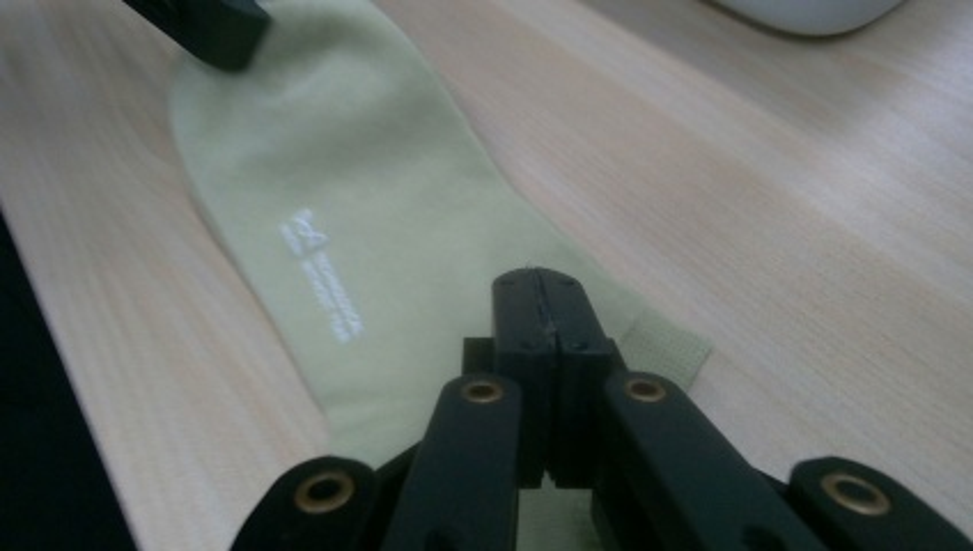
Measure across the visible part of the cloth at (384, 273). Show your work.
Real size ≈ 8.0 cm
Endpoints: (297, 360), (495, 165)
Size in pixels = √((495 - 297)² + (360 - 165)²) = 278 px
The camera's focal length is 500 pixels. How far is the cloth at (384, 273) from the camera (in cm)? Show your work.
Distance from the camera = focal length · real size / size in pixels = 500 · 8.0 / 278 = 14.4 cm
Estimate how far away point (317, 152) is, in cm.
16.0
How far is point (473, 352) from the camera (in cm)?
7.9
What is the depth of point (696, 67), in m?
0.177
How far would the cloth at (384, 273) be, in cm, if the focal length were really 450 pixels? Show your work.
Distance from the camera = focal length · real size / size in pixels = 450 · 8.0 / 278 = 12.9 cm
